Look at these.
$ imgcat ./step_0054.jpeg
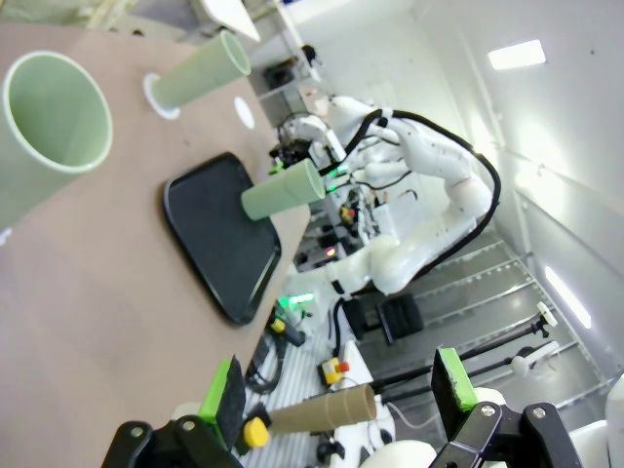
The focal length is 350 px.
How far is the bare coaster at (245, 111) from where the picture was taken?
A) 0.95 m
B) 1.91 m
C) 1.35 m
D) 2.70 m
A

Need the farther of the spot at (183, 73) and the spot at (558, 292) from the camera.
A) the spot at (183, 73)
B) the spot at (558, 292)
B

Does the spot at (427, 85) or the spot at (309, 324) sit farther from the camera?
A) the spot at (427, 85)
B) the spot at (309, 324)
A

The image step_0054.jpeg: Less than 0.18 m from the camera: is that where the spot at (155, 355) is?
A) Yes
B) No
B

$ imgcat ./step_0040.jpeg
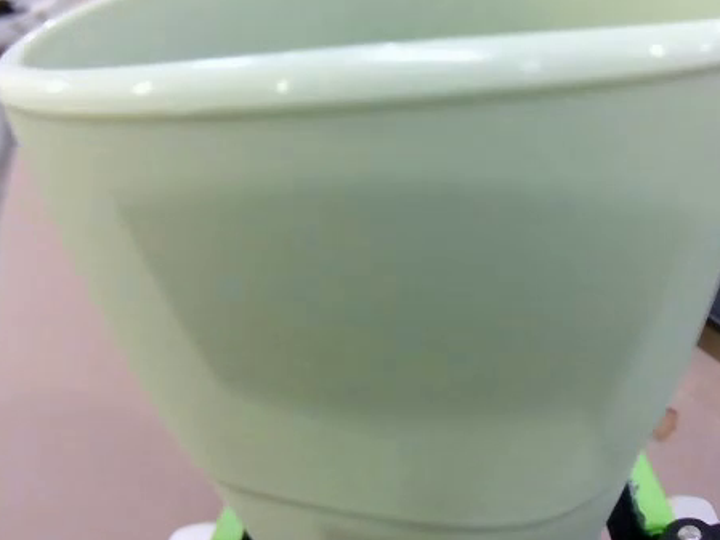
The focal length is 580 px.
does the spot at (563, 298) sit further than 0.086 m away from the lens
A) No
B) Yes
A

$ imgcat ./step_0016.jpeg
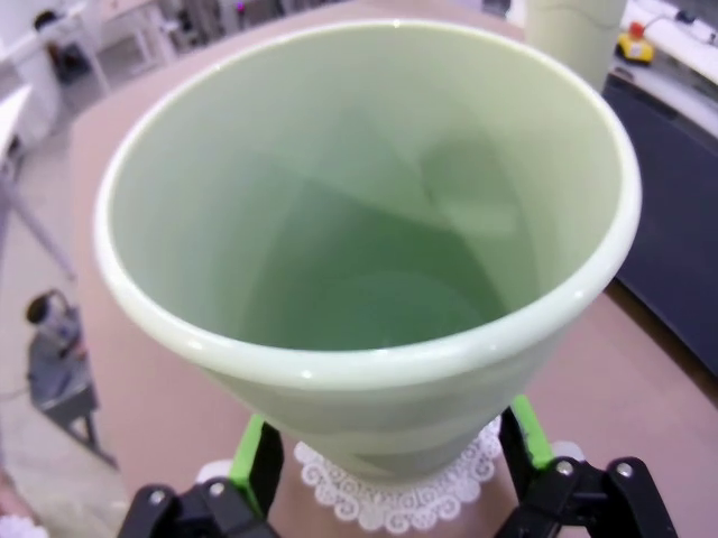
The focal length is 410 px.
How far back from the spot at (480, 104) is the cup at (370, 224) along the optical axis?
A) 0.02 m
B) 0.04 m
B

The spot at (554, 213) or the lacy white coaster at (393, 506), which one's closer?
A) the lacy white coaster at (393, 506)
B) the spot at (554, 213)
B

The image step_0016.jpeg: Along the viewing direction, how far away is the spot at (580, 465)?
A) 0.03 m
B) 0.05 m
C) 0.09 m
C

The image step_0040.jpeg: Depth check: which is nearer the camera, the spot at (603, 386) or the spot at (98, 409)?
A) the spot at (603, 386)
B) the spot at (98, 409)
A

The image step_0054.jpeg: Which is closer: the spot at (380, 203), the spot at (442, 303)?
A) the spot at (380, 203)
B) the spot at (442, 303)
A

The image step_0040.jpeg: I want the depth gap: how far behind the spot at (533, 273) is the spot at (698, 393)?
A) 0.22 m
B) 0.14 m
B

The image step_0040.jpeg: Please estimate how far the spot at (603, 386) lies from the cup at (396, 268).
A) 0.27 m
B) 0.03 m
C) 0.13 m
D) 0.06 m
B

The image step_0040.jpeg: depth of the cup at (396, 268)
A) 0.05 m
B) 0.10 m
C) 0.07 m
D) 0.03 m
A

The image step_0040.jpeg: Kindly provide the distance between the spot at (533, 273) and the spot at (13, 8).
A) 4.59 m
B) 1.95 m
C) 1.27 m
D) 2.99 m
D

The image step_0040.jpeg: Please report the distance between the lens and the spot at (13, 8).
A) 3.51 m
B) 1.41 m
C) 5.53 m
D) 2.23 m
D

